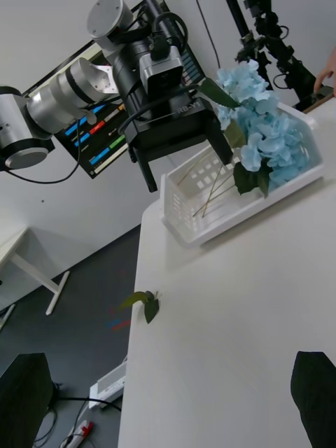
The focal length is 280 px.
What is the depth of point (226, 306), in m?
0.48
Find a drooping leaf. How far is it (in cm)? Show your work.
Pixel: (150, 310)
Endpoints: (151, 301), (151, 320)
Size in the image = 320 - 301 = 19 px
Real size: about 4.0 cm
Distance = focal length * real size / size in the image = 280 * 4.0 / 19 = 58.9 cm
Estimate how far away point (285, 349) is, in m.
0.37
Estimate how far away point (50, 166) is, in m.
2.45
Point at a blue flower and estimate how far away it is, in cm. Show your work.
Pixel: (251, 157)
Endpoints: (250, 171), (251, 134)
Size in the image = sqrt((251 - 250)^2 + (171 - 134)^2) = 37 px
Real size: about 7.1 cm
Distance = focal length * real size / size in the image = 280 * 7.1 / 37 = 53.7 cm
